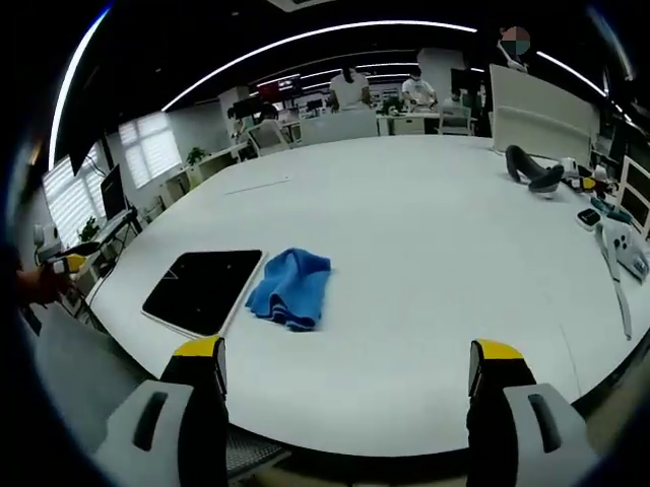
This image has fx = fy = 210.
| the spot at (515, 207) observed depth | 0.303 m. |
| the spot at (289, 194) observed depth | 0.506 m. |
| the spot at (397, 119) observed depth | 2.296 m. |
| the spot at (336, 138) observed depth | 1.109 m. |
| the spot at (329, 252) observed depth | 0.294 m. |
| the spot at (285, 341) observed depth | 0.192 m. |
